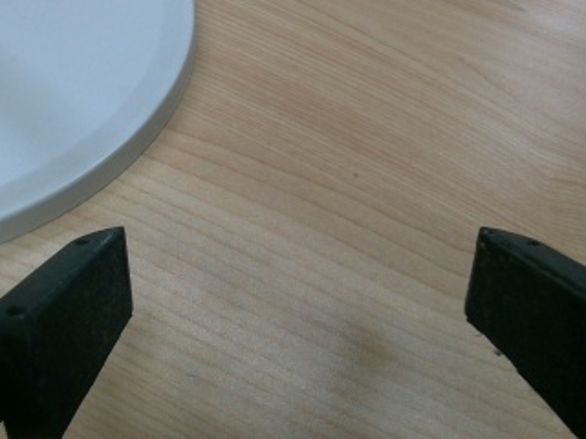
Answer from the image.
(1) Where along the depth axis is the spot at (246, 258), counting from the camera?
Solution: about 13 centimeters
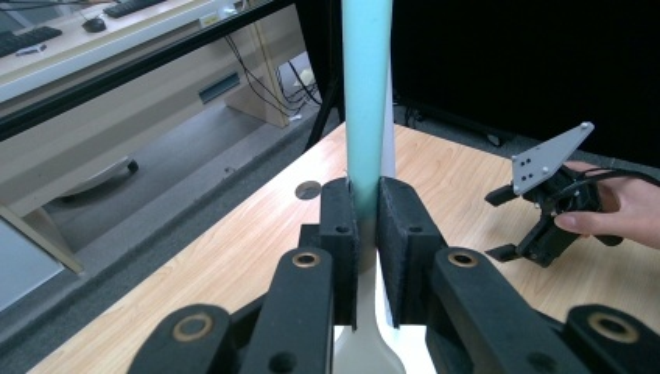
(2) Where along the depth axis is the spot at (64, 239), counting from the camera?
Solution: about 151 centimeters
